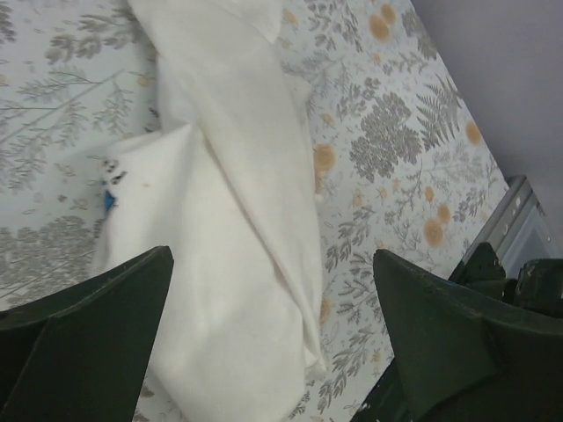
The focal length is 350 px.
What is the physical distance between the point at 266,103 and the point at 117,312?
257 mm

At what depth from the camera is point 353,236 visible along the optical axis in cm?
40.6

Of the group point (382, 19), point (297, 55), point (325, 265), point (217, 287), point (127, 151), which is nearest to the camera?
point (127, 151)

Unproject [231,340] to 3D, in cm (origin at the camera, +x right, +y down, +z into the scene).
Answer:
(-3.0, 8.8, 23.9)

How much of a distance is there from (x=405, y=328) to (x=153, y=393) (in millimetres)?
239

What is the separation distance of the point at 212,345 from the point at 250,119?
18.7 cm

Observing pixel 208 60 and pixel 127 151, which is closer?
pixel 127 151

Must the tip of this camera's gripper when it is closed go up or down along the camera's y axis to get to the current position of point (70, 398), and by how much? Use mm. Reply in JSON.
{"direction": "down", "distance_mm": 24}

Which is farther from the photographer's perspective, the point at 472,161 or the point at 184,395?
the point at 472,161

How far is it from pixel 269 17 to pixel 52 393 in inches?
16.68

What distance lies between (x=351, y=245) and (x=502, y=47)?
41.5cm

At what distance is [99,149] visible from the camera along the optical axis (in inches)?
11.26

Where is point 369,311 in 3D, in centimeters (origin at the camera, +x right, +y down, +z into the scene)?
(11.0, 11.3, 39.9)

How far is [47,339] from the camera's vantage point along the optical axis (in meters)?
0.069

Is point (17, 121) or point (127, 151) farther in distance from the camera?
point (17, 121)

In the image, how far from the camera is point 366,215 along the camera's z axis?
42.2 centimetres

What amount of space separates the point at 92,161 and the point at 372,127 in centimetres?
33.5

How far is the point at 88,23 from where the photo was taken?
0.298m

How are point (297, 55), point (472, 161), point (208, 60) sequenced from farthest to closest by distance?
point (472, 161), point (297, 55), point (208, 60)

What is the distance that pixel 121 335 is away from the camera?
10.3 cm

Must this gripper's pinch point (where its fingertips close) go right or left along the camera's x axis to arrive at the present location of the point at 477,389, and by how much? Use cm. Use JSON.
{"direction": "right", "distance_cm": 4.5}

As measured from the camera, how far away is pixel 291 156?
1.054ft

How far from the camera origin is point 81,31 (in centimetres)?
29.4

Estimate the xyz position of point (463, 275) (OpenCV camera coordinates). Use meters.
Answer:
(0.272, 0.088, 0.493)

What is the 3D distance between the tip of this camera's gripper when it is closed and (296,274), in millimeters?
134

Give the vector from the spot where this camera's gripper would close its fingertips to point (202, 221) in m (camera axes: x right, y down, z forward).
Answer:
(-0.051, -0.012, 0.103)

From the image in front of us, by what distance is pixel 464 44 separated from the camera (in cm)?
55.7
